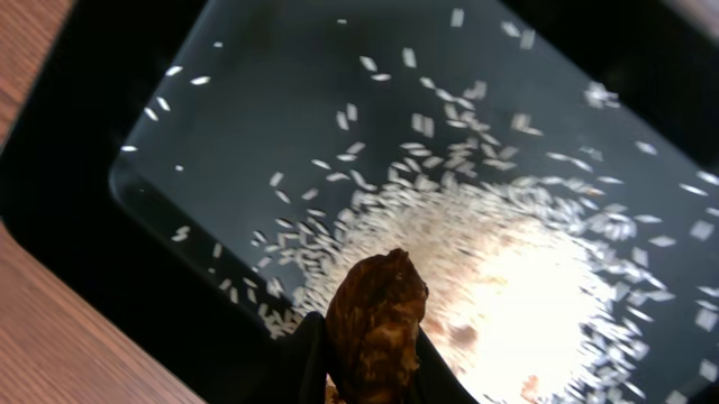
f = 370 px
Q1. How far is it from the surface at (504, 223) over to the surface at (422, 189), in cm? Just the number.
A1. 3.4

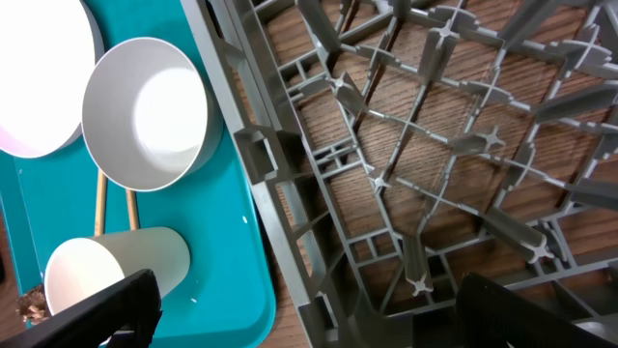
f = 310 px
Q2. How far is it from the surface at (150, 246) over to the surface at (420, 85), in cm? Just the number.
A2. 24.3

